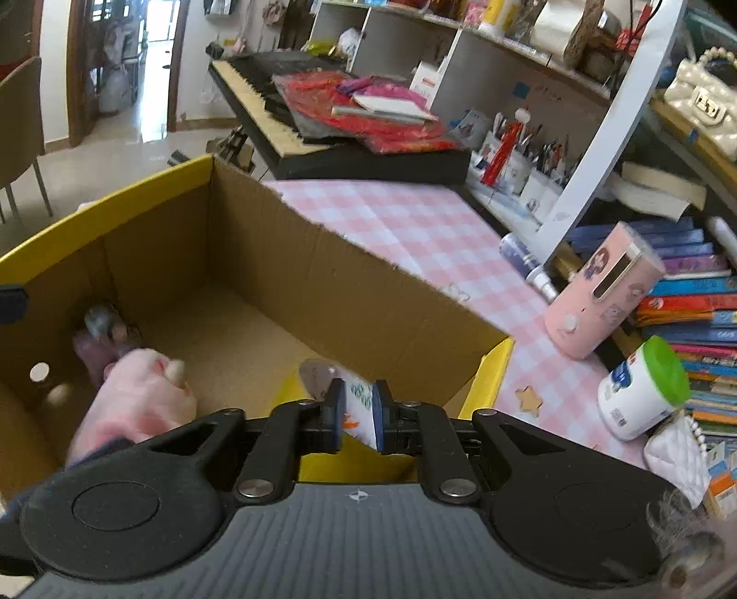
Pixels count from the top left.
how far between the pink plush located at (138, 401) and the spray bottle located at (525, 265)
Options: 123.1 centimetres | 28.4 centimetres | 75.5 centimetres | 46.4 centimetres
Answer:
46.4 centimetres
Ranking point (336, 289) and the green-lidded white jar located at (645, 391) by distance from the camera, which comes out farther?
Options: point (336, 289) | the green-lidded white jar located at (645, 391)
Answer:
the green-lidded white jar located at (645, 391)
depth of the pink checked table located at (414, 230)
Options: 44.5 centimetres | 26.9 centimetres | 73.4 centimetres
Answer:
44.5 centimetres
